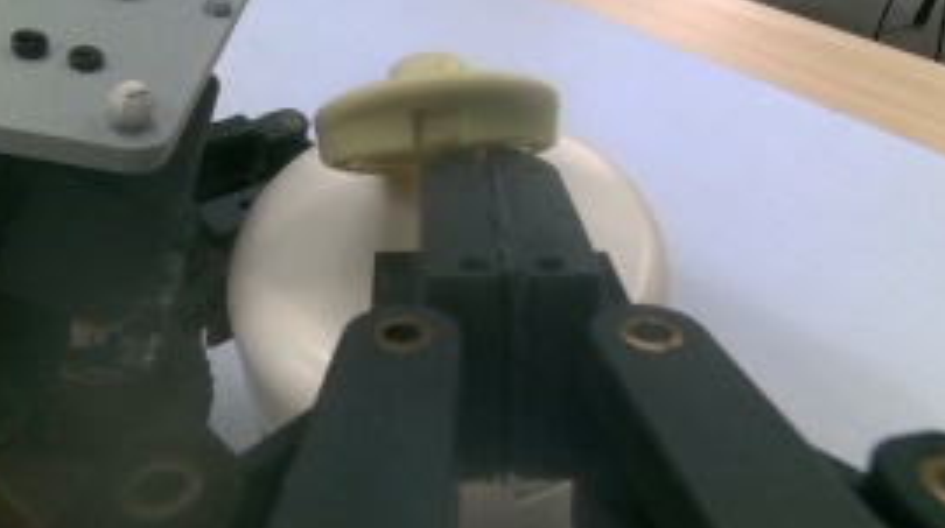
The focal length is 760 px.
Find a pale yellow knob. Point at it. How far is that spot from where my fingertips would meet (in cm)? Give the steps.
Where the fingertips would meet: at (474, 222), depth ≈ 11.2 cm
Pale yellow knob: at (432, 117), depth ≈ 9.7 cm
Ahead = object depth - fingertip depth = 9.7 - 11.2 = -1.5 cm
Right of the fingertips ≈ -0.7 cm
Down from the fingertips ≈ -1.4 cm
Distance = √(ahead² + right² + down²) = √((-1.5)² + (-0.7)² + (-1.4)²) = 2.2 cm
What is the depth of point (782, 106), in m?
0.331
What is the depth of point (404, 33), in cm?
39.7
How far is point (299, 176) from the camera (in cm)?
14.1
